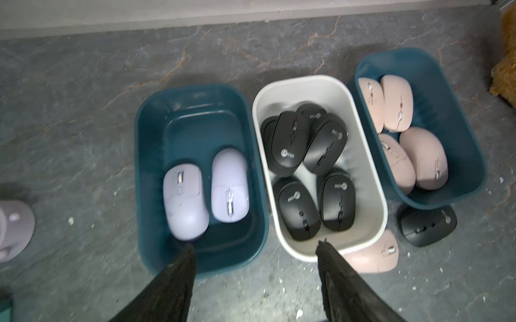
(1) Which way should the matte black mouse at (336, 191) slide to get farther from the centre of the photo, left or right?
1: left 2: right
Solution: 2
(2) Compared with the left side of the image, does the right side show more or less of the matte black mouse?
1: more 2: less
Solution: 1
